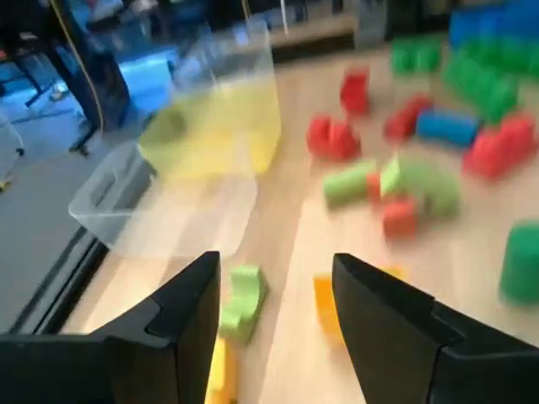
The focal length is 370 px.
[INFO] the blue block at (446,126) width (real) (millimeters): 32
